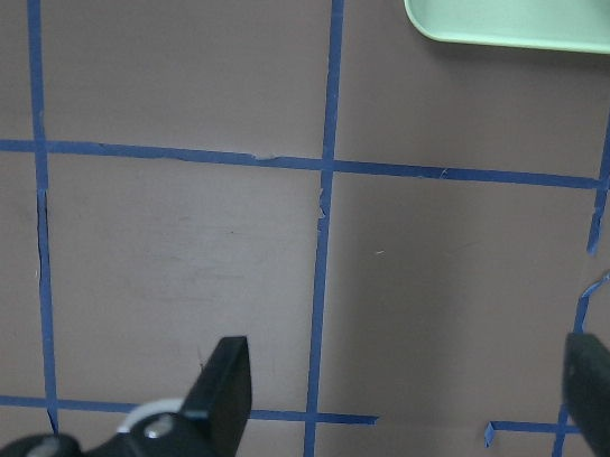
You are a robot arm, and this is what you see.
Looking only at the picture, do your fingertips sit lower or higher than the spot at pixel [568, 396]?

Higher

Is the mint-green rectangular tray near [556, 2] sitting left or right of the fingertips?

Right

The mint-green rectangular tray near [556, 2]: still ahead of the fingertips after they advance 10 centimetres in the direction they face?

Yes

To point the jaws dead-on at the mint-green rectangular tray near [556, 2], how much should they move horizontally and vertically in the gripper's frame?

Right: 13.5 centimetres / up: 15.8 centimetres

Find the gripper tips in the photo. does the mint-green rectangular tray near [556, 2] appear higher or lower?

Higher

